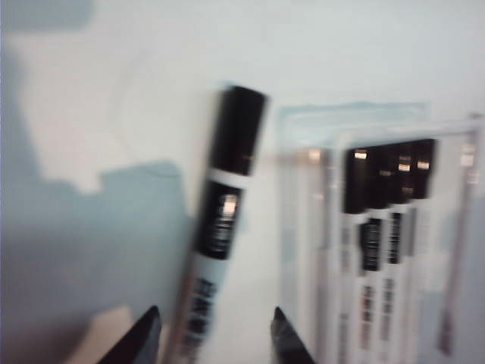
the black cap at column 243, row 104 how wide 0.015 meters
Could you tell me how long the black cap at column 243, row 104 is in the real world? 0.029 meters
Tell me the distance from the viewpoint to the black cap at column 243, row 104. 0.120 meters
